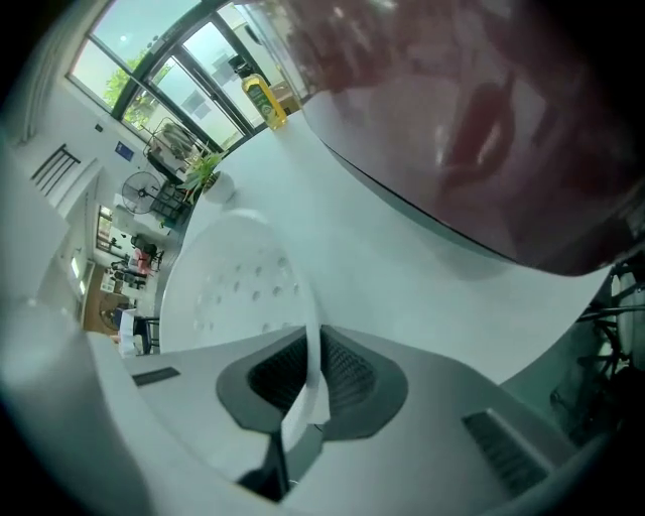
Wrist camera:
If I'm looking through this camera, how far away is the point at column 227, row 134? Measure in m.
about 2.31 meters
